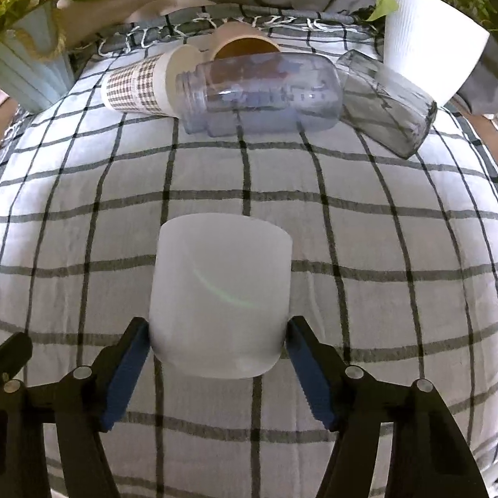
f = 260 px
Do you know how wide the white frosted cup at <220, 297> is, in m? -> 0.059 meters
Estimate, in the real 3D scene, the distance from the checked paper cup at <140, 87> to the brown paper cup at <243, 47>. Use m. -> 0.096 meters
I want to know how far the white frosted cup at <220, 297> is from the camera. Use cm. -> 9.4 centimeters
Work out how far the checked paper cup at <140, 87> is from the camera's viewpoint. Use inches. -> 7.1 inches
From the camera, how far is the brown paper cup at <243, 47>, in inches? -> 6.8 inches
